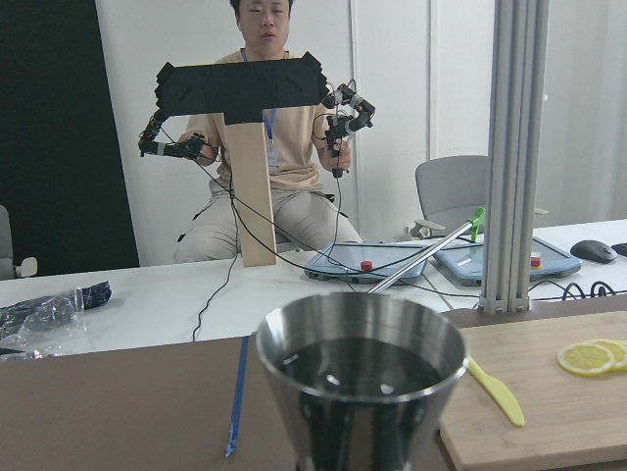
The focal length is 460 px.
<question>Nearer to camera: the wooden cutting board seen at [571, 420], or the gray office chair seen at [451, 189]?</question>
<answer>the wooden cutting board</answer>
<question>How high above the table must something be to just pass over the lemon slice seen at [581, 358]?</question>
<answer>It reaches 3.5 centimeters.</answer>
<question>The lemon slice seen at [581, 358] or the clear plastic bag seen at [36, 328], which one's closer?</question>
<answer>The nearer one is the lemon slice.</answer>
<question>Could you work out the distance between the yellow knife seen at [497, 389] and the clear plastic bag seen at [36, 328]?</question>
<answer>The distance is about 86.1 centimeters.</answer>
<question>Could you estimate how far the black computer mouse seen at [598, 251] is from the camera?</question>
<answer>It's roughly 113.5 centimeters from the lens.</answer>
